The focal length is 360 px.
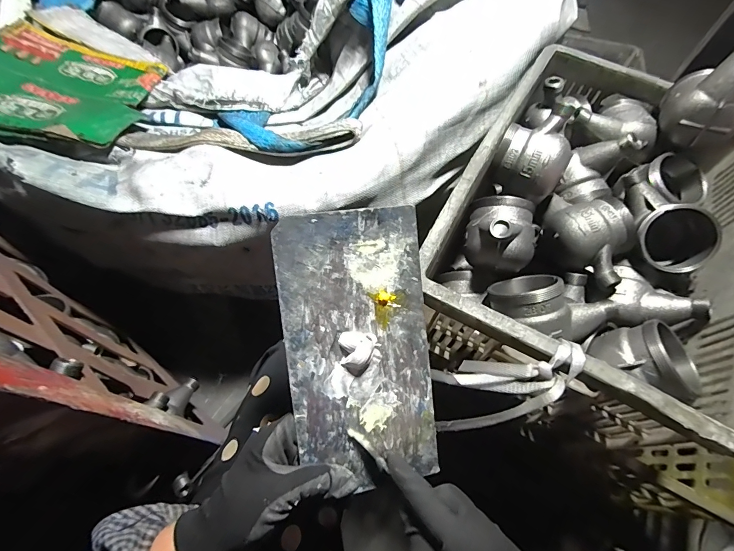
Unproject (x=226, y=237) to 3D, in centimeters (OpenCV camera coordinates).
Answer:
(-20.0, -5.4, 50.8)

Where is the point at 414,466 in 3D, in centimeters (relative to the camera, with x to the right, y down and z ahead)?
(4.2, 17.0, 31.8)

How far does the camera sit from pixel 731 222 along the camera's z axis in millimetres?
451

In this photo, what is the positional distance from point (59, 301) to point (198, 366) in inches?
13.23

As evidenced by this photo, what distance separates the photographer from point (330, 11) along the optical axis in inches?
22.20

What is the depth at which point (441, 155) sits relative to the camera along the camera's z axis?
1.744 ft

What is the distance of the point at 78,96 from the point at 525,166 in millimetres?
701

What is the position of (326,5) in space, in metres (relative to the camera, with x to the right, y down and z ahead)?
(-0.065, -0.426, 0.566)

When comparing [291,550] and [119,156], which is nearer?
[291,550]

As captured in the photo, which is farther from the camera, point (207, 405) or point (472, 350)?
point (207, 405)

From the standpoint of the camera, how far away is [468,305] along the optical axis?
0.32 metres

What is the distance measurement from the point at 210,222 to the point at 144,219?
0.10 metres

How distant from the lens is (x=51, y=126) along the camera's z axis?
0.52 metres

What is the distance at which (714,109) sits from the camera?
428 mm

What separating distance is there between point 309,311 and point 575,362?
226 millimetres

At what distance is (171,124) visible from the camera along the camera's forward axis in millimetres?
626

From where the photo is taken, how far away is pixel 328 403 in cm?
29.7

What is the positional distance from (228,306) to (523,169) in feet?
2.18

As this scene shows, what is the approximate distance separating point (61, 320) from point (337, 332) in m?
0.46

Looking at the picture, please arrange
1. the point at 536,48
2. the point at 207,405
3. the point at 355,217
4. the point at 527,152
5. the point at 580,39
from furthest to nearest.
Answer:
the point at 580,39
the point at 207,405
the point at 536,48
the point at 527,152
the point at 355,217

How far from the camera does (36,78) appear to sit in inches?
22.80

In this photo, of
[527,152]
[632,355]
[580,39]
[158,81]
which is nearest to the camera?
[632,355]

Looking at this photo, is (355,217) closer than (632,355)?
Yes
